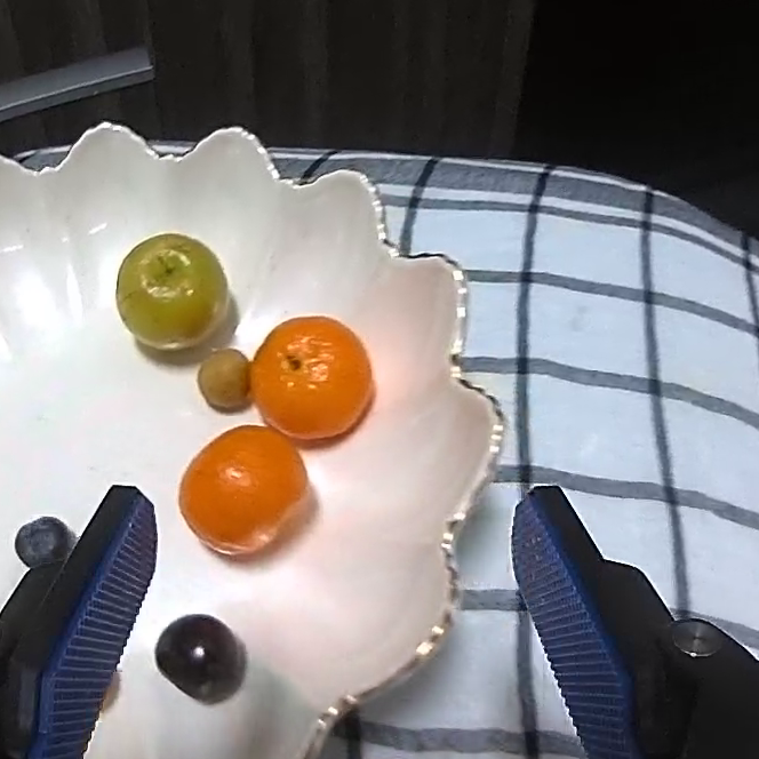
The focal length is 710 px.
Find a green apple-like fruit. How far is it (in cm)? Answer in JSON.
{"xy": [167, 286], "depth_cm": 27.3}
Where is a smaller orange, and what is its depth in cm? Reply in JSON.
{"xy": [313, 378], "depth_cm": 25.0}
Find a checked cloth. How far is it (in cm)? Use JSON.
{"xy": [663, 378], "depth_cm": 29.0}
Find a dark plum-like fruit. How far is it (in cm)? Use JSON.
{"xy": [199, 652], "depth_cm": 19.3}
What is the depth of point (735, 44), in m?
0.454
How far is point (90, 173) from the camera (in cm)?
30.9
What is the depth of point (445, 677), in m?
0.213
